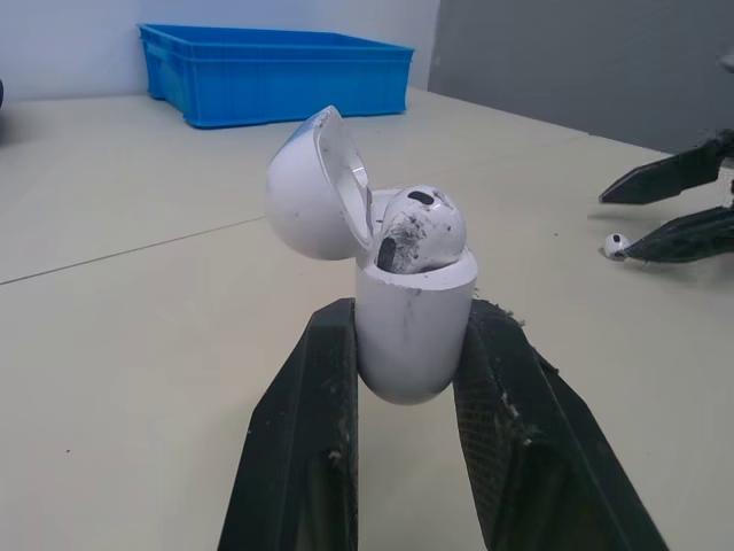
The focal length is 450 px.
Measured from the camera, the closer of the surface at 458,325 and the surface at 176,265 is the surface at 458,325.
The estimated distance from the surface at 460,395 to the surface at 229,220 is 24.8 centimetres.
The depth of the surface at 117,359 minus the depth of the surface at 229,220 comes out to -11.7 centimetres.
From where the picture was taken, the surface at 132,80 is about 57.9 centimetres away.
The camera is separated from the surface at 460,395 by 7.8 centimetres.
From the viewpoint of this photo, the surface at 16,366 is 16.9 centimetres away.
